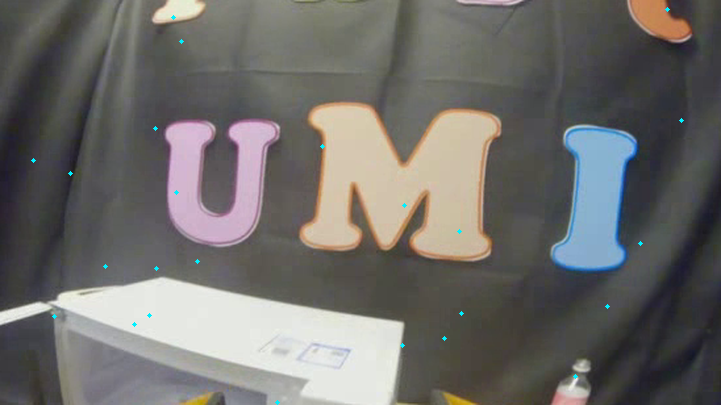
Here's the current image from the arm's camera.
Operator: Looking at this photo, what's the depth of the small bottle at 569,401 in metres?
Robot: 0.576
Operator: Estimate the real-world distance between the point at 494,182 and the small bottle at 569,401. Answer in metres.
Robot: 0.471
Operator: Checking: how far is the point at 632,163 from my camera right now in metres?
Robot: 0.704
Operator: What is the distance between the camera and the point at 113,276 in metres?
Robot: 0.938
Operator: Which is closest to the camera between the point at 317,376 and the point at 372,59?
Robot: point at 317,376
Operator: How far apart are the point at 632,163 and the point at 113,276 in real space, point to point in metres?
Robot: 1.232
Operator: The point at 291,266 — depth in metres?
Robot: 0.834
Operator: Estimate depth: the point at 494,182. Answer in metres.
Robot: 0.761
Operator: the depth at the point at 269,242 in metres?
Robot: 0.848
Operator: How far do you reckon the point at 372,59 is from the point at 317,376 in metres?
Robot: 0.698
